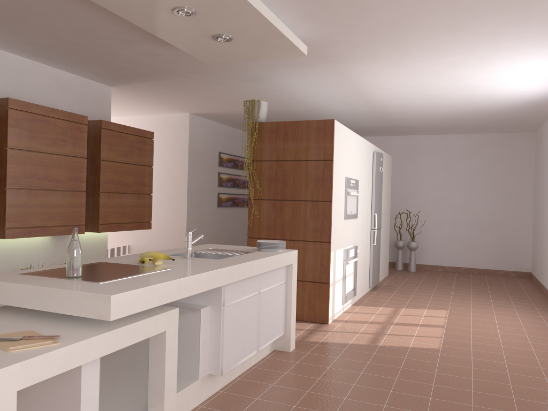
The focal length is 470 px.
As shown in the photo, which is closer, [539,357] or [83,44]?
[539,357]

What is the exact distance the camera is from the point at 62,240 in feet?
16.6

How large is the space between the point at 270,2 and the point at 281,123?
1762 mm

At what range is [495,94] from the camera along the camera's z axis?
5526mm

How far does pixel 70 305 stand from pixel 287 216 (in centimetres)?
304

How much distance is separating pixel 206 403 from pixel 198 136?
5.31 meters

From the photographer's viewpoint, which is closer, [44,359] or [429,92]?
[44,359]

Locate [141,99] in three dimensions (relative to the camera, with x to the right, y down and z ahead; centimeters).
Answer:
(-177, -142, 632)

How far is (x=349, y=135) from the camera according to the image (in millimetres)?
5184

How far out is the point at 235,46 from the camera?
143 inches

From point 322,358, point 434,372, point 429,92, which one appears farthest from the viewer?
point 429,92

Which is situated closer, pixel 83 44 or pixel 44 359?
pixel 44 359

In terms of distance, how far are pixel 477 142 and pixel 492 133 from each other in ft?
0.92

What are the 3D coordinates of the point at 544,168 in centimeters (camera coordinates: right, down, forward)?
(400, -55, 702)

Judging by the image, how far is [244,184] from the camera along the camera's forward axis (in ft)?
29.7

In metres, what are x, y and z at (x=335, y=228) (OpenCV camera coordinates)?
(0.62, 0.23, 4.78)

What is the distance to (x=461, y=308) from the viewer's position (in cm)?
553

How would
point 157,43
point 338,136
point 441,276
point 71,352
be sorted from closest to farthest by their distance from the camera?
point 71,352 → point 157,43 → point 338,136 → point 441,276

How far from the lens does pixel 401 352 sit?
3.81 metres

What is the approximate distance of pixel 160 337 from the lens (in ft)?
7.41

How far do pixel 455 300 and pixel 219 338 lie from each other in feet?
13.6

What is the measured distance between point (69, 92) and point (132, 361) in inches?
150

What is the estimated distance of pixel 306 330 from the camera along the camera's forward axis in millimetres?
4387
